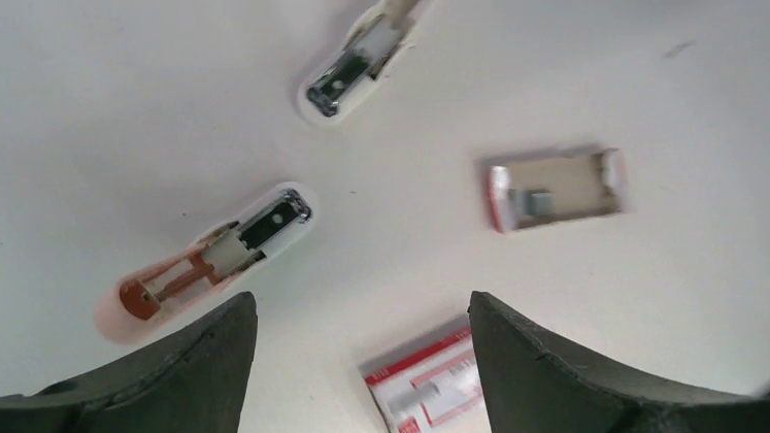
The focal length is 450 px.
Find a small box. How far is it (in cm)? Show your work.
Location: (425, 389)
Endpoints: (415, 352), (449, 421)
Size in the image = sqrt((449 - 415)^2 + (421 - 352)^2) = 77 px
Physical size: about 3.9 cm
Distance = focal length * physical size / size in the image = 450 * 3.9 / 77 = 22.8 cm
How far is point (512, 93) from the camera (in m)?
0.251
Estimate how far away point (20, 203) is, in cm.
20.8
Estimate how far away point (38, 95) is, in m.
0.212
